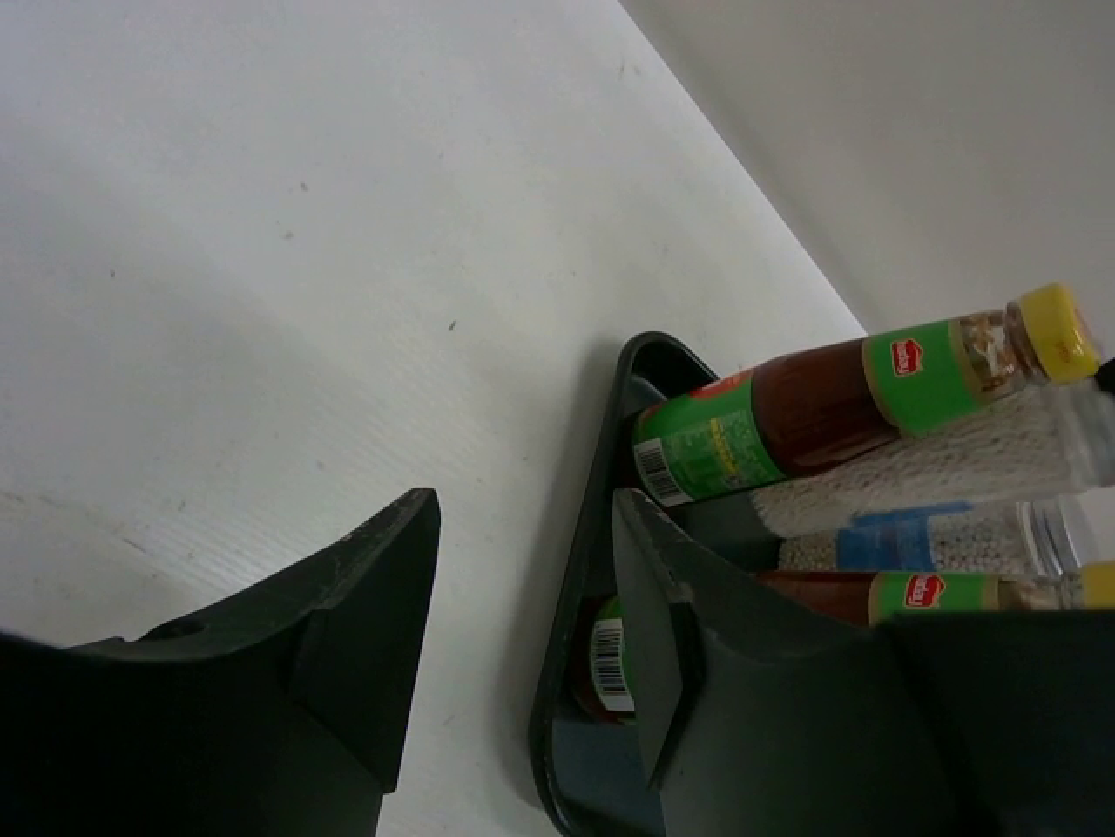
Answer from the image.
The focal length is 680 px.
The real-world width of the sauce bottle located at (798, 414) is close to 42 millimeters.
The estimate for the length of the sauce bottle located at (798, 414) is 175 millimeters.
